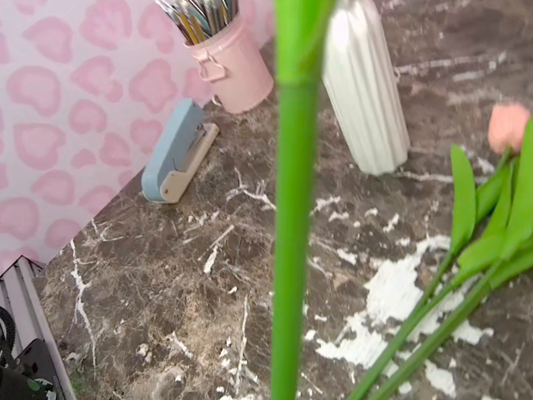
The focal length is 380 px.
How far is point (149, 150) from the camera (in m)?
0.714
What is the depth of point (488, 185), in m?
0.317
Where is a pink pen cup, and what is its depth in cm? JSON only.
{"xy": [230, 61], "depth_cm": 54.1}
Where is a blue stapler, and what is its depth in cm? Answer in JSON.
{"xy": [188, 136], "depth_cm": 54.3}
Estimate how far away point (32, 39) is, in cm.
55.3
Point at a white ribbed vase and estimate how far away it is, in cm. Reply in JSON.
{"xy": [357, 68], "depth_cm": 30.7}
